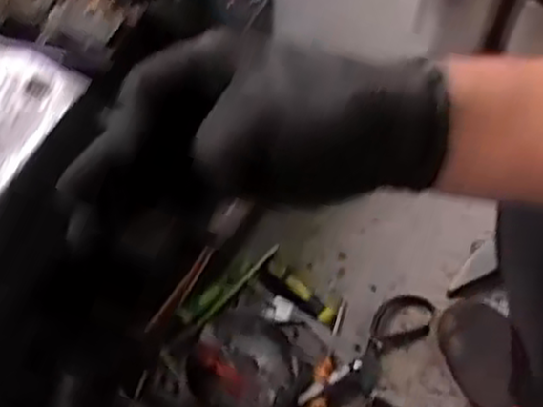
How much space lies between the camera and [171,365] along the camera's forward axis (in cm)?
89.5

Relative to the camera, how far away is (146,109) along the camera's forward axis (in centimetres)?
34.4

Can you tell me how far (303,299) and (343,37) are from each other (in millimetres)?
494

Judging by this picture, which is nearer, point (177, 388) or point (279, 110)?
point (279, 110)

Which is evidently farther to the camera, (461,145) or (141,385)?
(141,385)

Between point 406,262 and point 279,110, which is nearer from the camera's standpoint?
point 279,110

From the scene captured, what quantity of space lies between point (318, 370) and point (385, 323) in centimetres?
10.2

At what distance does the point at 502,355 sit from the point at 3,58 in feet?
1.856

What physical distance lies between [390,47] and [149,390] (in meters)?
0.666

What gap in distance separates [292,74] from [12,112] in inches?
10.84

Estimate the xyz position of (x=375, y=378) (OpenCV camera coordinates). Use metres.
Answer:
(0.119, 0.198, 0.874)

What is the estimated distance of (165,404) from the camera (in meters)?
0.886

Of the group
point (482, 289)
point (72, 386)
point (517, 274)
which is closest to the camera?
point (517, 274)

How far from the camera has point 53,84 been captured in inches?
21.38

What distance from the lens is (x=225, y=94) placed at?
329mm

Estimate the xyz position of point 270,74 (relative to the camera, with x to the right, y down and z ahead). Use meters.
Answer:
(0.000, -0.058, 0.336)

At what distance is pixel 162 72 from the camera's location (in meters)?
0.349

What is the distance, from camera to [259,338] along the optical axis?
0.878 m

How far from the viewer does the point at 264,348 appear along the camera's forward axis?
87.6cm

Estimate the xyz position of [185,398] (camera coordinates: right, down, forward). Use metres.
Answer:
(-0.094, 0.215, 0.860)

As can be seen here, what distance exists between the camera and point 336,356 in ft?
2.888

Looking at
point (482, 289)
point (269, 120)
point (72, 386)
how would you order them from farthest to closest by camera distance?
point (482, 289)
point (72, 386)
point (269, 120)

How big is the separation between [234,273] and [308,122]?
2.040 feet
